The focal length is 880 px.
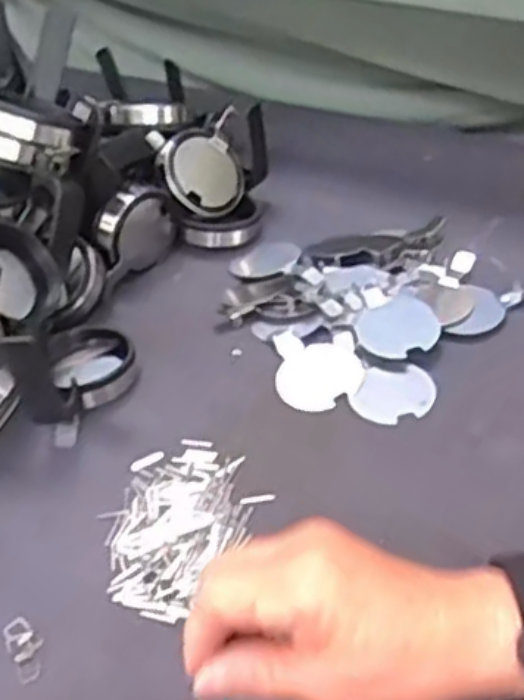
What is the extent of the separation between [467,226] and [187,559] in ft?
1.209

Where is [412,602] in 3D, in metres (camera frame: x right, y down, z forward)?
(0.056, 0.094, 0.321)

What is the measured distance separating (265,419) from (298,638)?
0.237 metres

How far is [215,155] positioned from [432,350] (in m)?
0.258

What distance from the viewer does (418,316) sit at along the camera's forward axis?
0.597m

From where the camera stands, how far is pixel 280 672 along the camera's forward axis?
0.327 meters

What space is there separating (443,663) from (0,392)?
13.06 inches

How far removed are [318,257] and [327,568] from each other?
377 mm

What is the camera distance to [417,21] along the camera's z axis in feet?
2.266

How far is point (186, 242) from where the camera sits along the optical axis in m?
0.709

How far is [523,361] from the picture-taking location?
0.569 metres

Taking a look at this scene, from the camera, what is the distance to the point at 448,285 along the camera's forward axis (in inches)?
24.68

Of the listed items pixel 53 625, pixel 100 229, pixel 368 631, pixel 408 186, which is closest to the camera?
pixel 368 631

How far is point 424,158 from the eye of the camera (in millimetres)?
789

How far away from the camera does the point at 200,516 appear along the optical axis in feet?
1.624

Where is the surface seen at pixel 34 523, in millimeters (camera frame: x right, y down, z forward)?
(-128, 99, 510)

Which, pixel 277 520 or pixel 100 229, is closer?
pixel 277 520

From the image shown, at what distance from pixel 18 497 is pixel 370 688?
0.280 metres

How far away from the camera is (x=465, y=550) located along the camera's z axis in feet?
1.527

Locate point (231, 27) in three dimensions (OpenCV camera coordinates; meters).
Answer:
(-0.029, -0.330, 0.920)

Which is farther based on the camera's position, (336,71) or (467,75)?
(336,71)

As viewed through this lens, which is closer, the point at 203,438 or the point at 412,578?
the point at 412,578

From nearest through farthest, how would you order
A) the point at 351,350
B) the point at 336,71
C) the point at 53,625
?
1. the point at 53,625
2. the point at 351,350
3. the point at 336,71
